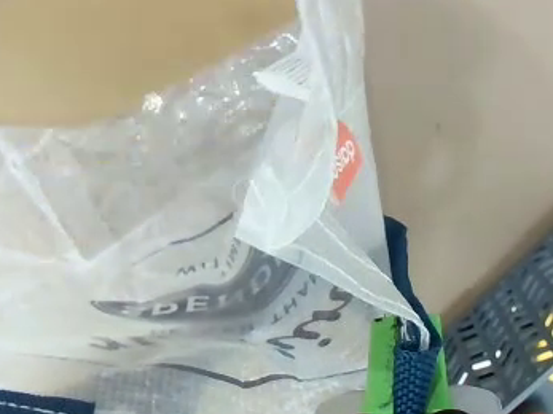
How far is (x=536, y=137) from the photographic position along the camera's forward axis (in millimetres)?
359

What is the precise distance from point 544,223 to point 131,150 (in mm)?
286

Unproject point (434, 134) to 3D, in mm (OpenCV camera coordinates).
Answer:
(101, -47, 363)

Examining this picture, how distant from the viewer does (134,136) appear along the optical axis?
36.7cm

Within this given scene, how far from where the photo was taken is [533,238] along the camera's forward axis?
1.240 ft

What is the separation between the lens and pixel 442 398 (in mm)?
110

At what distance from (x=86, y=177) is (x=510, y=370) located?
29.2cm

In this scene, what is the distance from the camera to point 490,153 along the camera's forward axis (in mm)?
364

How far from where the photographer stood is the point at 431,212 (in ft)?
1.24

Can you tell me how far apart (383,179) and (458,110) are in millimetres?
67

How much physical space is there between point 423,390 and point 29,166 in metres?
0.34

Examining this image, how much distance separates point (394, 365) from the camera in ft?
0.39

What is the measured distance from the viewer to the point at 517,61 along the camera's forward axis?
346mm

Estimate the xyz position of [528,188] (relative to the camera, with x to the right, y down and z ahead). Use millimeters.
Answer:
(171, -13, 369)

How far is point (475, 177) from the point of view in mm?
369

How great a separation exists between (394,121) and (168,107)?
0.475ft

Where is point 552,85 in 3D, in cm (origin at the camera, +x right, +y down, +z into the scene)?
(18.1, -8.3, 34.8)

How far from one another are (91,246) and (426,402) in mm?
319
